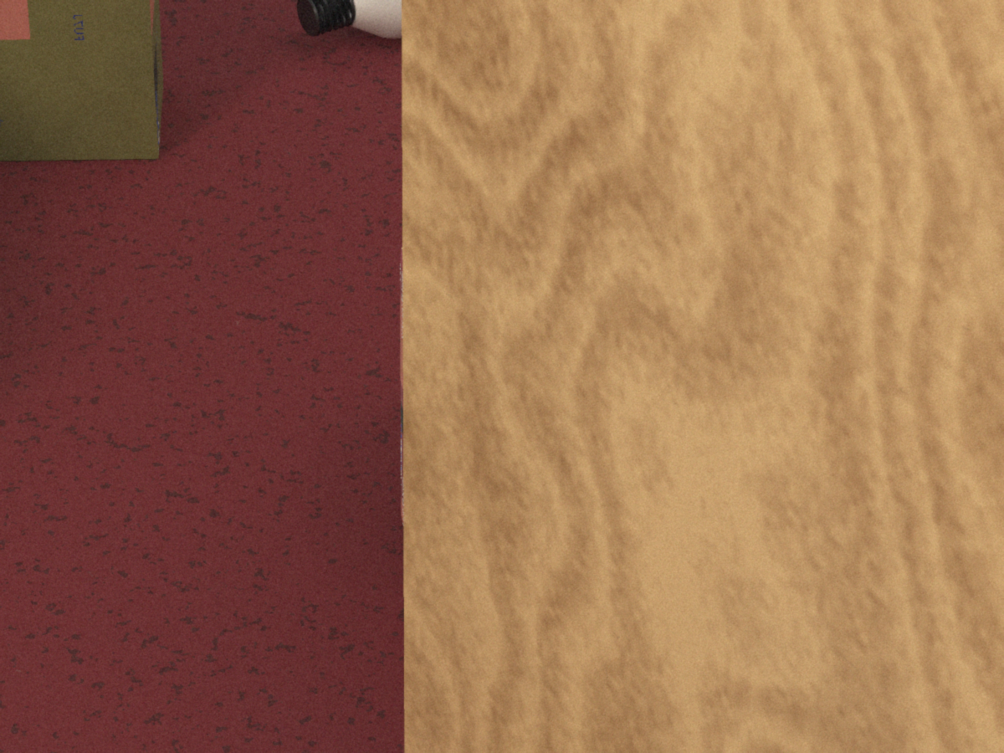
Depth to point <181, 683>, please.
71.5 centimetres from the camera.
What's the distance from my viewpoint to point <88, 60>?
Maybe 85.5 centimetres.
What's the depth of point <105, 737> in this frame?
That's 70.1 centimetres.
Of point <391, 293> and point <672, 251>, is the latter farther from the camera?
no
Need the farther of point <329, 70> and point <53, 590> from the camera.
Point <329, 70> is farther.
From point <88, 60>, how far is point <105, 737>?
I get 22.0 centimetres.
